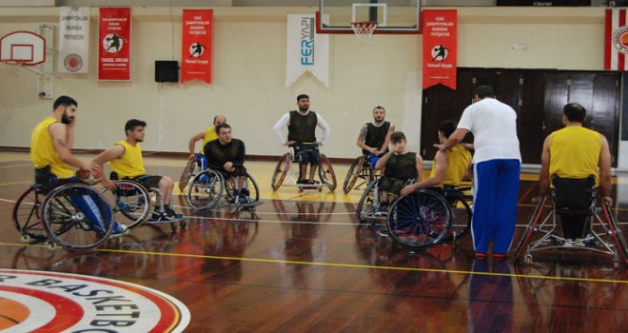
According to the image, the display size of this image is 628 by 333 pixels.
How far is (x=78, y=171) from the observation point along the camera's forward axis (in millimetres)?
6039

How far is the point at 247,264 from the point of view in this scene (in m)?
5.49

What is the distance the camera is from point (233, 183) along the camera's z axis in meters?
8.30

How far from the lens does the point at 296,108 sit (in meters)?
16.1

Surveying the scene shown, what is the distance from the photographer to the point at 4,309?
13.4 feet

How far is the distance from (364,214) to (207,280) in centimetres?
261

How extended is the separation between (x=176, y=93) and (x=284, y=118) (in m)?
6.75

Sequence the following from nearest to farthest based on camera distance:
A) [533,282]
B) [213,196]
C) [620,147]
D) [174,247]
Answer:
[533,282] → [174,247] → [213,196] → [620,147]

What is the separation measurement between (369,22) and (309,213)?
4972 millimetres

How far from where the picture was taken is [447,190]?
6.21 metres

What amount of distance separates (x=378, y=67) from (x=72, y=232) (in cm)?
1009

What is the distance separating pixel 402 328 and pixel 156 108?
13.6 m

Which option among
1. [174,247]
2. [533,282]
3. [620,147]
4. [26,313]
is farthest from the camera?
[620,147]

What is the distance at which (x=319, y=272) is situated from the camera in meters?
5.26

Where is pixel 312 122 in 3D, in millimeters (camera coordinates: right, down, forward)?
(-19, -586, 10562)

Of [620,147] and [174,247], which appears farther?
[620,147]

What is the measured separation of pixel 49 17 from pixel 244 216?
427 inches

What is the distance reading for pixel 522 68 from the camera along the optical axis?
15430 millimetres

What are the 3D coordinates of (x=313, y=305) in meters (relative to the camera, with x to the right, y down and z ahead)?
(0.00, 0.76, 4.33)

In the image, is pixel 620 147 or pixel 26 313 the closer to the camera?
pixel 26 313

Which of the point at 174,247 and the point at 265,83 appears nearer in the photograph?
the point at 174,247

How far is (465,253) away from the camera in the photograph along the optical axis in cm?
606

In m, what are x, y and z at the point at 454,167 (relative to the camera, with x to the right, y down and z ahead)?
(1.11, 0.01, 6.33)
